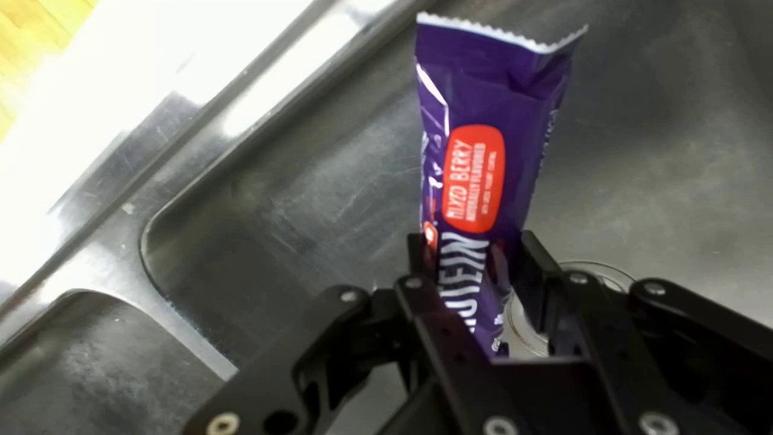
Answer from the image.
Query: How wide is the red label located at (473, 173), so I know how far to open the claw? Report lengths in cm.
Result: 1.8 centimeters or so.
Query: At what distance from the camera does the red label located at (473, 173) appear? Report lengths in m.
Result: That's 0.137 meters.
